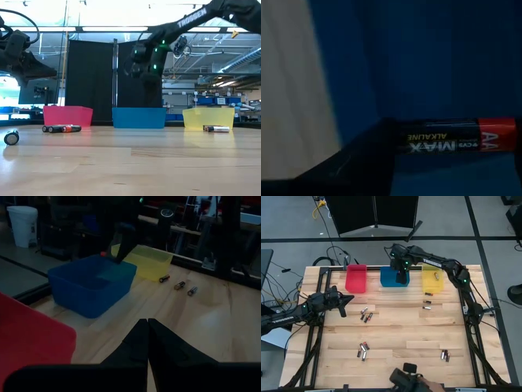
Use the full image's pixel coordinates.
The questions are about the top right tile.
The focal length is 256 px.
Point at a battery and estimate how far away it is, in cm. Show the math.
Pixel: (461, 136)
Opposite edges: (397, 137), (516, 134)
Span in pixels = √((516 - 397)² + (137 - 134)²) = 119 px
Actual span ≈ 4.4 cm
Distance = focal length · actual span / span in pixels = 256 · 4.4 / 119 = 9.5 cm
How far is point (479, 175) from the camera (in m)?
0.19
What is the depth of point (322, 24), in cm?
17.7
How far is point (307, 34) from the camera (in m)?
0.18
